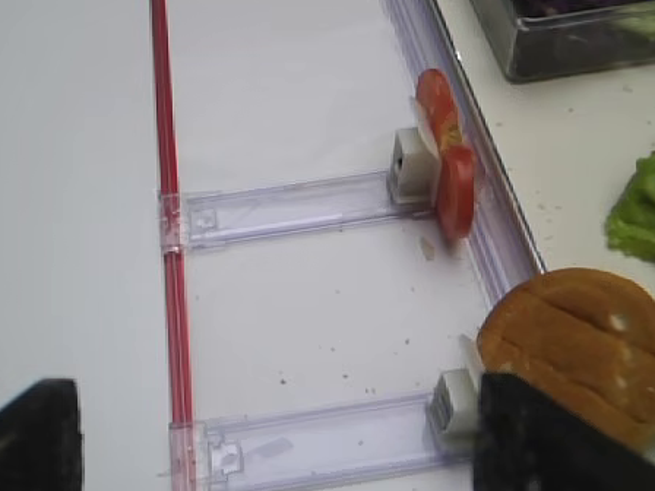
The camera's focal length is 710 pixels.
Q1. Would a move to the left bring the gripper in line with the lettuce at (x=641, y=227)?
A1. No

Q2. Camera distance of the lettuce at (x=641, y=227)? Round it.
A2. 37 centimetres

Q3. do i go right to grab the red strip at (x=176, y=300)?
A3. No

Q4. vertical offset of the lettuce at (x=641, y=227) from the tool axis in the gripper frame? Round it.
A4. Down: 5 centimetres

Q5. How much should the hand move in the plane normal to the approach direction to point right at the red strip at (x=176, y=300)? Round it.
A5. Left: 5 centimetres and down: 9 centimetres

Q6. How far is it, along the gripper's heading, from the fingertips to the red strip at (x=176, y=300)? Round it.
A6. 24 centimetres

